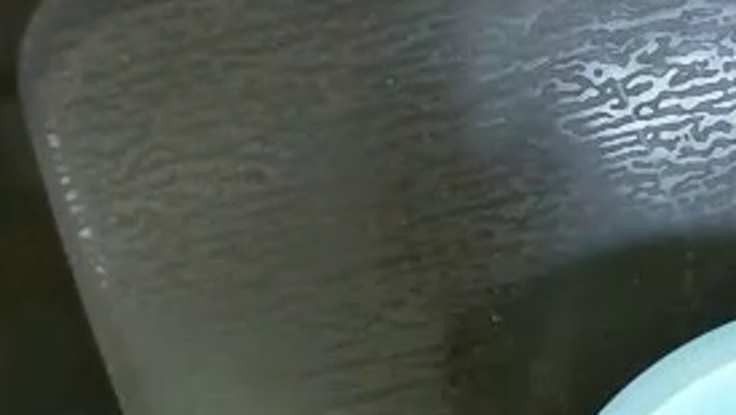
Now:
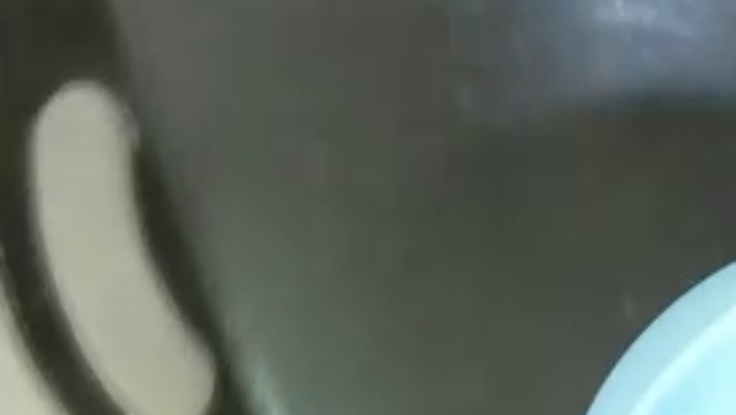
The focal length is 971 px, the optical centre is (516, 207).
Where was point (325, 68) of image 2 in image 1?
[333, 398]
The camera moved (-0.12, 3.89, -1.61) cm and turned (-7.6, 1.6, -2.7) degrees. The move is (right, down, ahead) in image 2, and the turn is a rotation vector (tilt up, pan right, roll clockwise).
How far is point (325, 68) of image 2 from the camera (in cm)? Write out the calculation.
Same point in image 1: (333, 398)
Lens distortion: small
With the camera's turn undone = (333, 398) rotated by (7.6, -1.6, 2.7) degrees = (302, 258)
Disparity in y = 258 − 68 = 190 px
Pixels from centre = 258 − 207 = 51 px
Depth = (focal length × move down − pixels from centre × move ahead) ÷ disparity = (971 × 3.89 − 51 × (-1.61)) ÷ 190 = (3777.19 − (-82.11)) ÷ 190 = 3859.3 ÷ 190 = 20.3 cm
